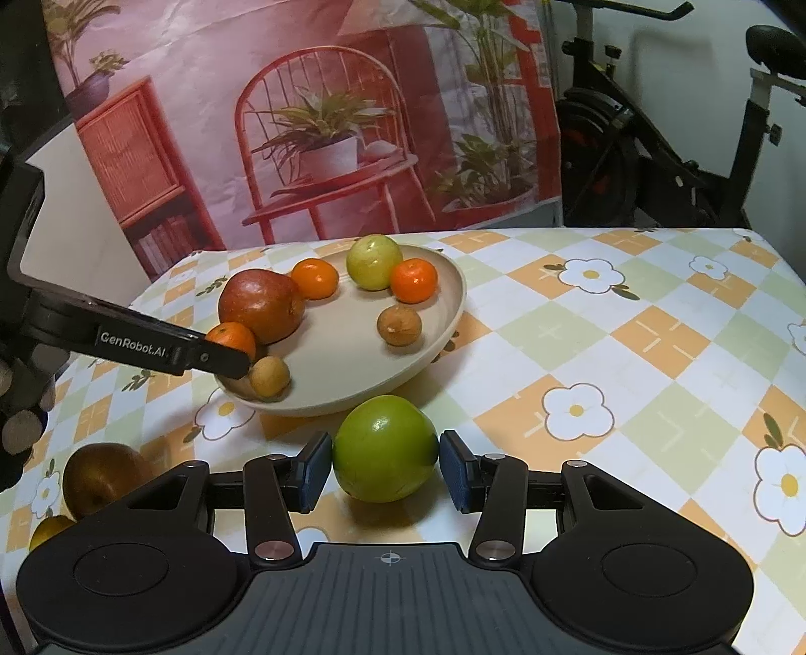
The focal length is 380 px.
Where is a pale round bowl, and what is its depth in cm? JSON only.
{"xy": [340, 362], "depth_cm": 25.8}
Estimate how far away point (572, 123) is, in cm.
93.3
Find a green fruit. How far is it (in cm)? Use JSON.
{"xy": [384, 444], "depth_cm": 13.6}
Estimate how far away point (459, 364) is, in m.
0.233
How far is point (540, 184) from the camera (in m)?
1.030
